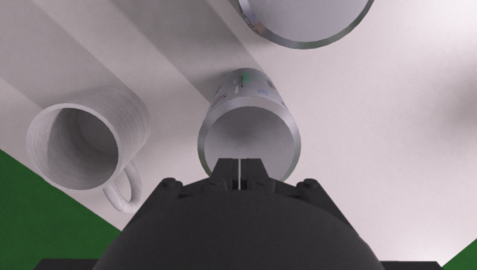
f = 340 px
- What is the depth gap between the gripper fingertips and the spot at x=351, y=203, along the approach direction only? A rough figure will do.
- 6 inches
- What is the depth gap between the gripper fingertips and the spot at x=18, y=4, along the approach direction only? A rough figure will do.
- 7 inches
- What is the depth gap between the gripper fingertips and the spot at x=69, y=102, along the approach direction only? A rough figure will do.
- 4 inches
- Which way, and how far, should the hand shift sideways to be centered on the spot at x=69, y=102? A rough figure will do.
- 4 inches to the left
- Is the spot at x=351, y=203 rightward of where the gripper currently is?
- Yes
- If I wanted my jaws lined up with the spot at x=18, y=4, how far would I slide sideways? A rough figure will do.
- 7 inches to the left
